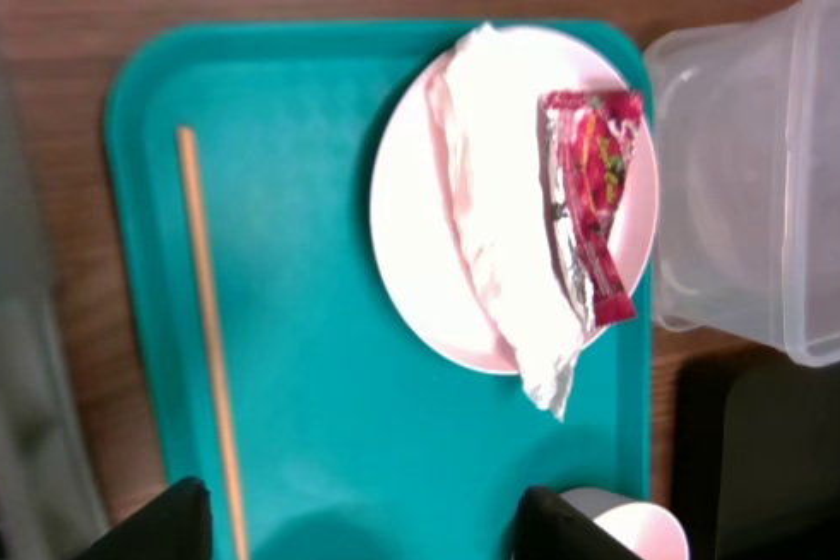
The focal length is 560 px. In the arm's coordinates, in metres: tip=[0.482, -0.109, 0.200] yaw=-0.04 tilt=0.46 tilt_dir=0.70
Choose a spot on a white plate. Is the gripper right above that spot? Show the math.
White plate: at (414, 204)
Where the gripper would land: (225, 317)
Gap right in the image ~ 0.094 m
Gap up in the image ~ 0.058 m
Image right, in the arm's axes = (cos(yaw), sin(yaw)) = (cos(-0.04), sin(-0.04)) = (0.999, -0.040)
Image up, in the arm's axes = (-sin(yaw), cos(yaw)) = (0.040, 0.999)
Move = gap right * image right + gap up * image up = 0.094 * (0.999, -0.040) + 0.058 * (0.040, 0.999) = (0.096, 0.054) m
Goal = tip + move = (0.482, -0.109) + (0.096, 0.054) = (0.578, -0.055) m
Distance to move = sqrt(0.096**2 + 0.054**2) = 0.110 m
Lined up (within 0.02 m)? 0.110 >= 0.02, so no
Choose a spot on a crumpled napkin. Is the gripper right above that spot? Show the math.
Crumpled napkin: at (503, 223)
Where the gripper would land: (225, 317)
Gap right in the image ~ 0.143 m
Gap up in the image ~ 0.049 m
Image right, in the arm's axes = (cos(yaw), sin(yaw)) = (cos(-0.04), sin(-0.04)) = (0.999, -0.040)
Image up, in the arm's axes = (-sin(yaw), cos(yaw)) = (0.040, 0.999)
Move = gap right * image right + gap up * image up = 0.143 * (0.999, -0.040) + 0.049 * (0.040, 0.999) = (0.145, 0.043) m
Goal = tip + move = (0.482, -0.109) + (0.145, 0.043) = (0.627, -0.066) m
Distance to move = sqrt(0.145**2 + 0.043**2) = 0.151 m
Lined up (within 0.02 m)? 0.151 >= 0.02, so no
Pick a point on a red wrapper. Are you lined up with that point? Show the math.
Red wrapper: at (596, 204)
Where the gripper would land: (225, 317)
Gap right in the image ~ 0.204 m
Gap up in the image ~ 0.060 m
Image right, in the arm's axes = (cos(yaw), sin(yaw)) = (cos(-0.04), sin(-0.04)) = (0.999, -0.040)
Image up, in the arm's axes = (-sin(yaw), cos(yaw)) = (0.040, 0.999)
Move = gap right * image right + gap up * image up = 0.204 * (0.999, -0.040) + 0.060 * (0.040, 0.999) = (0.206, 0.052) m
Goal = tip + move = (0.482, -0.109) + (0.206, 0.052) = (0.688, -0.057) m
Distance to move = sqrt(0.206**2 + 0.052**2) = 0.212 m
Lined up (within 0.02 m)? 0.212 >= 0.02, so no
